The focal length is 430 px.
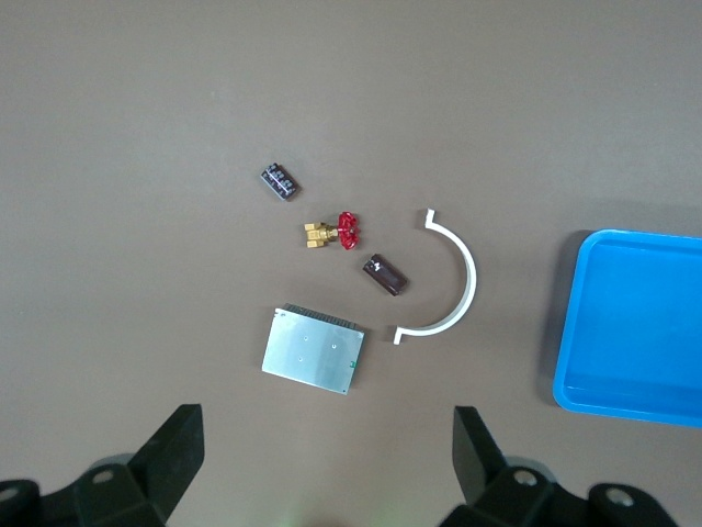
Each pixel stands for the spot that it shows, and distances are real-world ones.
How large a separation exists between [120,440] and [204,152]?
488 millimetres

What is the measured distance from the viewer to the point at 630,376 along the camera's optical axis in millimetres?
620

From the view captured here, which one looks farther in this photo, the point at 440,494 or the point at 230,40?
the point at 440,494

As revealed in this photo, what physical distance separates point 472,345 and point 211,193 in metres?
0.444

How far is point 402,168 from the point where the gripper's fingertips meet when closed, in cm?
48.3

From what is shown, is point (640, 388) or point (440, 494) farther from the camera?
point (440, 494)

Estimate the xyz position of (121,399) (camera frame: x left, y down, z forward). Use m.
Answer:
(0.376, 0.211, 0.680)

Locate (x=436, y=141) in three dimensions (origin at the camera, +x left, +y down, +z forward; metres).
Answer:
(-0.113, -0.176, 0.587)

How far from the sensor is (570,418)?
63.8 centimetres

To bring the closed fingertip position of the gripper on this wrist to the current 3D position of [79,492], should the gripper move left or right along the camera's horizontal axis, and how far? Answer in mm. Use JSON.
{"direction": "left", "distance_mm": 54}

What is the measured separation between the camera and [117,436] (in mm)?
691

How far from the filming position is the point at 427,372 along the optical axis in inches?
25.21

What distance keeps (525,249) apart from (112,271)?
0.617m

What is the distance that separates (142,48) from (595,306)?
29.14 inches

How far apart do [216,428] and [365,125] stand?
52.0 centimetres

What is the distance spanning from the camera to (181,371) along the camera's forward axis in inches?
26.22

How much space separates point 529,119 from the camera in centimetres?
57.5

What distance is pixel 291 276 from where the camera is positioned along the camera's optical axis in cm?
63.1

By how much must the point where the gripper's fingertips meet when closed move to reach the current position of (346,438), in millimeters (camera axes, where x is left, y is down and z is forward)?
(3, 205, 502)

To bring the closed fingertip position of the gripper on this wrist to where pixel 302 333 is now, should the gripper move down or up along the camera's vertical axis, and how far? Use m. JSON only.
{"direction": "down", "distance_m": 0.030}

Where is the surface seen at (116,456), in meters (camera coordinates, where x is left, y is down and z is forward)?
(0.393, 0.311, 0.696)

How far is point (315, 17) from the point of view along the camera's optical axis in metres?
0.572

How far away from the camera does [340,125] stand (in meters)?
0.592

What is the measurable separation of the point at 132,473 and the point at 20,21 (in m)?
0.755

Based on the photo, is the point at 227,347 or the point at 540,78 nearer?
the point at 540,78
